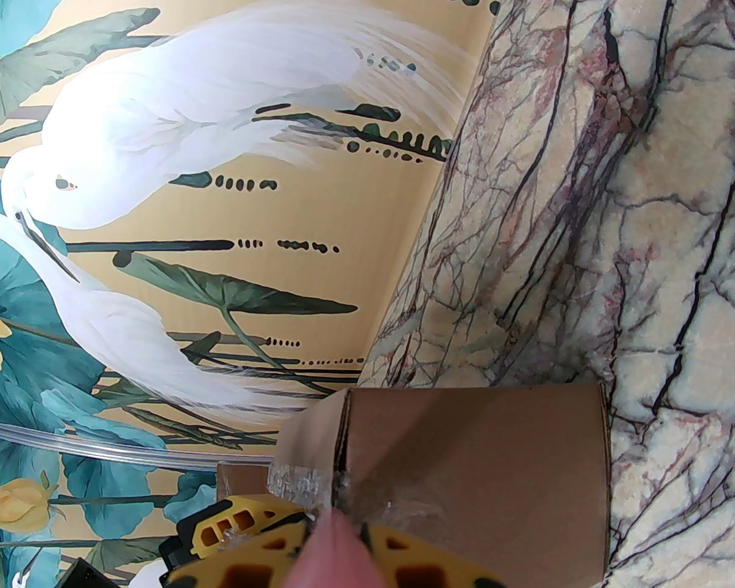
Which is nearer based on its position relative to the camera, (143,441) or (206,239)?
(206,239)

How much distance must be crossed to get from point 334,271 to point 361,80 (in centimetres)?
26.5

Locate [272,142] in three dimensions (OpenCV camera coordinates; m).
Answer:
(-0.103, -0.170, 0.430)

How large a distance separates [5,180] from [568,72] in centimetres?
63.9

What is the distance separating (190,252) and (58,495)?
74.4 cm

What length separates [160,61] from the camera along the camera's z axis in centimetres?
33.5

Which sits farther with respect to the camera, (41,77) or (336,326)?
(336,326)

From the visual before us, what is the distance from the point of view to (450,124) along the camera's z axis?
450 millimetres

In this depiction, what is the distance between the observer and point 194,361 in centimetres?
64.7

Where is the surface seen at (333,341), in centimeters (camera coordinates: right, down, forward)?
(-5.6, 7.7, 66.7)

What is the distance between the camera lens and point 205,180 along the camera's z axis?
444 millimetres

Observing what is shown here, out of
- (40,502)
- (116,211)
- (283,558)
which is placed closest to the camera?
(283,558)

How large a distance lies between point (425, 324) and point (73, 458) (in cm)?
91.1

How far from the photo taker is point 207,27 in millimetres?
325

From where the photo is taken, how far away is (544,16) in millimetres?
262

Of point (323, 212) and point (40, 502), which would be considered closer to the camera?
point (323, 212)

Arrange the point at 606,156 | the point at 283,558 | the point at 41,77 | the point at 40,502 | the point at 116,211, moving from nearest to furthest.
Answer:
the point at 283,558
the point at 606,156
the point at 41,77
the point at 116,211
the point at 40,502

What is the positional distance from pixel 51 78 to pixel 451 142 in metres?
0.477

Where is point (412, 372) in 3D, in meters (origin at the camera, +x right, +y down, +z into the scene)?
(0.055, 0.095, 0.493)

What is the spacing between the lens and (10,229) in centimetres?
40.4

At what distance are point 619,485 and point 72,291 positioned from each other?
0.684 meters

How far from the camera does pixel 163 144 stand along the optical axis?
0.401 m

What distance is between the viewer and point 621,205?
0.213m
